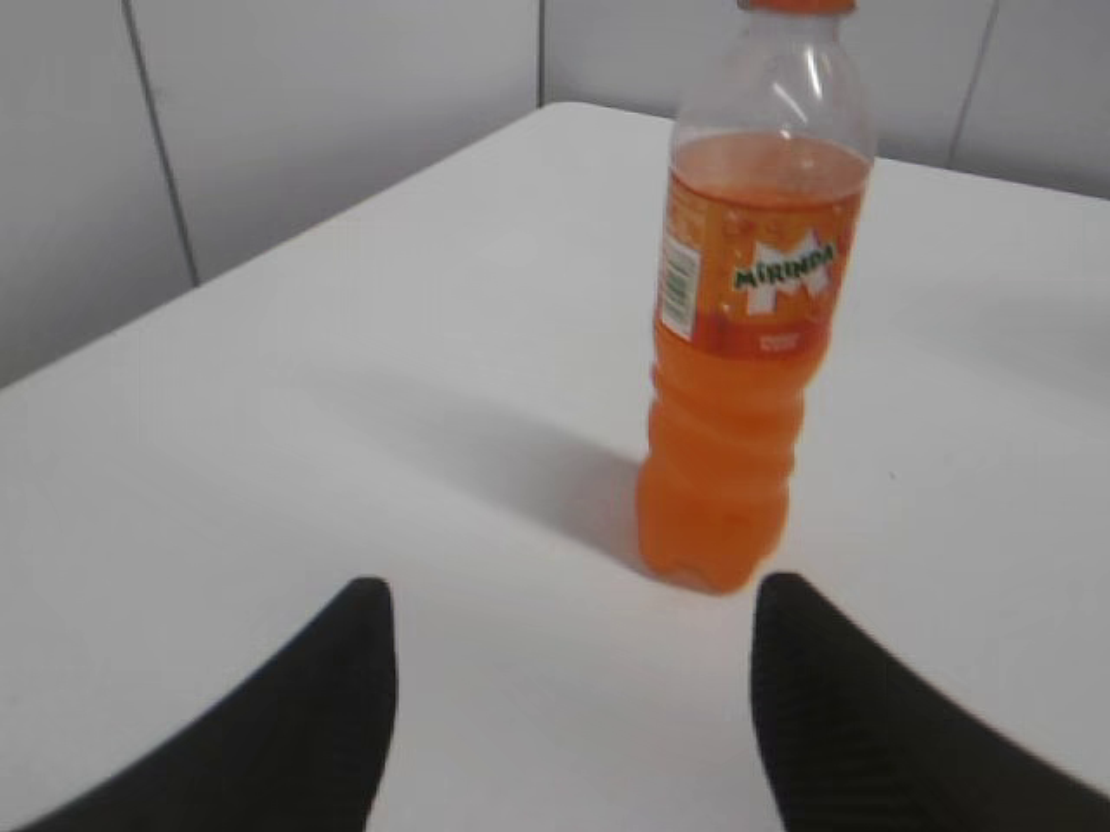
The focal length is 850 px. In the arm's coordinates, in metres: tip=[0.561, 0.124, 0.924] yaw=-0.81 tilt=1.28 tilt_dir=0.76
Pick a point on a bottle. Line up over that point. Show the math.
Bottle: at (772, 143)
Spot straight below the gripper: below the image
Error right in the image ≈ 0.058 m
Error up in the image ≈ 0.166 m
Image right, in the arm's axes = (cos(yaw), sin(yaw)) = (cos(-0.81), sin(-0.81)) = (0.689, -0.724)
Image up, in the arm's axes = (-sin(yaw), cos(yaw)) = (0.724, 0.689)
Move = error right × image right + error up × image up = 0.058 × (0.689, -0.724) + 0.166 × (0.724, 0.689) = (0.160, 0.072) m
New position = tip + move = (0.561, 0.124) + (0.160, 0.072) = (0.721, 0.196) m
Length of the move = √(0.160² + 0.072²) = 0.175 m
Lined up before moving (within 0.02 m)? 0.175 ≥ 0.02, so no
